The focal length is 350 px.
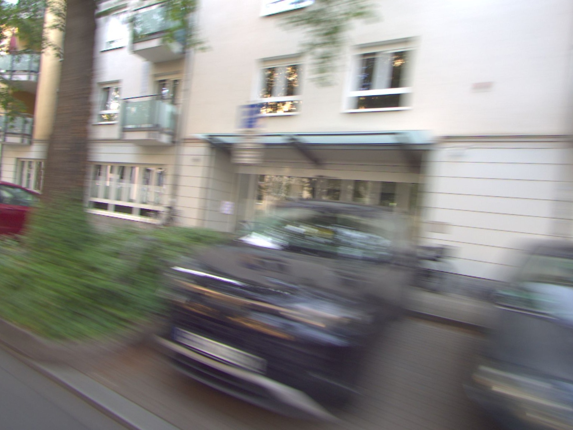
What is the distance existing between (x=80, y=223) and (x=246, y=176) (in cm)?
856

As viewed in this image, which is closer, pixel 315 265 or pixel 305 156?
pixel 315 265

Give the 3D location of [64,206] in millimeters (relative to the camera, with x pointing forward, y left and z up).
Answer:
(4228, 2699, 102)

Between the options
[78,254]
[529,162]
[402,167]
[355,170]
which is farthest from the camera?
[355,170]

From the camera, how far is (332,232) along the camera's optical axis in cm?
562

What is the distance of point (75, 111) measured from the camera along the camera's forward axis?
4293 mm

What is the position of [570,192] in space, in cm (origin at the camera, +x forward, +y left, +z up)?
(659, -517, 38)

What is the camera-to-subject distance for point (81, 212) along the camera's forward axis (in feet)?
14.3

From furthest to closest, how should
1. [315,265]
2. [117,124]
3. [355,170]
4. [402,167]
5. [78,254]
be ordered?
[117,124] > [355,170] > [402,167] > [78,254] > [315,265]

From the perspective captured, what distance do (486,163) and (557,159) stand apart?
114 centimetres

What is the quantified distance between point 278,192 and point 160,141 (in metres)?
4.92

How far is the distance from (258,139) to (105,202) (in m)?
10.1

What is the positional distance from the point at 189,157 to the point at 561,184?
9.57 meters

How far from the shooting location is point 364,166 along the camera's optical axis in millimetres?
10009

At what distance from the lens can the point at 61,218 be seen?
3776 mm

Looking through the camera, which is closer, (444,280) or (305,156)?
(444,280)

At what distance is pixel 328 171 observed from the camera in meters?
10.5

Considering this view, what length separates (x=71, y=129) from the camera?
4282 mm

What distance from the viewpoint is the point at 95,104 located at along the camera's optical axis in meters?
4.44

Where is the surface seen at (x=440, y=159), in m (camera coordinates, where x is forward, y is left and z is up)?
(7.77, -3.32, 1.14)

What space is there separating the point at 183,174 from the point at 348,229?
24.4ft

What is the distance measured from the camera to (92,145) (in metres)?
4.50

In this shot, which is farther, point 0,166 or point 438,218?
point 0,166
